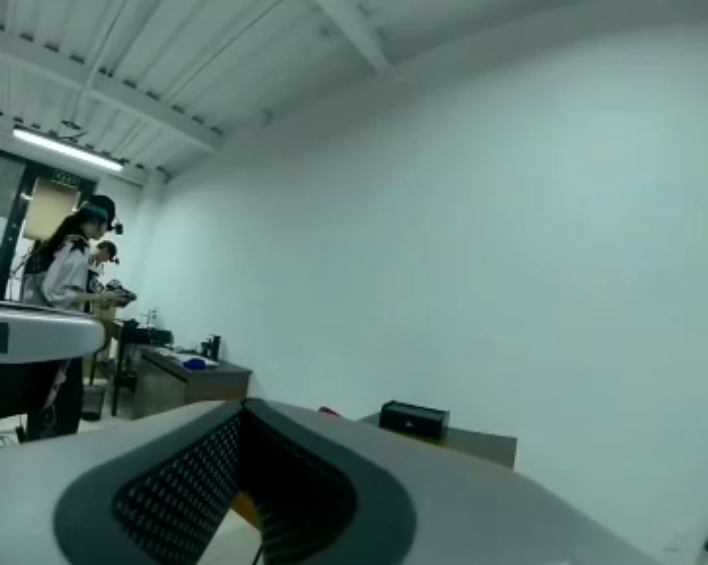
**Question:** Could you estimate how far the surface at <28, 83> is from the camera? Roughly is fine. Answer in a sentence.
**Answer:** The range from the camera to the surface at <28, 83> is 1.3 metres.

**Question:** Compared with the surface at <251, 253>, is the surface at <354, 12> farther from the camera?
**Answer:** No.

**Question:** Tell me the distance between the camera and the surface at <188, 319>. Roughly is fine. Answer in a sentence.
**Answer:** Measured from the camera, the surface at <188, 319> is 2.3 metres away.

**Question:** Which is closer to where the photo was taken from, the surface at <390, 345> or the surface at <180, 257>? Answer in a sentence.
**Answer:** In the comparison between the surface at <390, 345> and the surface at <180, 257>, the closer to the camera is the surface at <390, 345>.

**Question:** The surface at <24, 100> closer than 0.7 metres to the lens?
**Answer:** No.

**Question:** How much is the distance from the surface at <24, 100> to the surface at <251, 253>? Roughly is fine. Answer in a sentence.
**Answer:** From the surface at <24, 100> to the surface at <251, 253> it is 3.2 metres.

